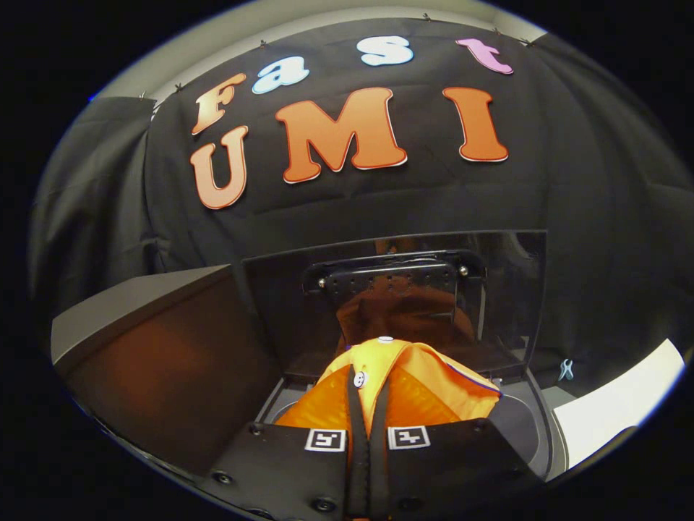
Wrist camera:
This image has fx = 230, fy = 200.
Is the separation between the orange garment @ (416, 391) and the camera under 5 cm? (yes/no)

No

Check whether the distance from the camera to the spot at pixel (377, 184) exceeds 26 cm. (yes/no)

Yes

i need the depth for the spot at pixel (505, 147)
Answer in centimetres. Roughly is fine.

49 cm

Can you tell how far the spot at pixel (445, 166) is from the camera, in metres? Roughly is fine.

0.56 m

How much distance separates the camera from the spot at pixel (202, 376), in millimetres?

212 mm

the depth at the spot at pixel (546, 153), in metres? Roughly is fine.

0.45 m

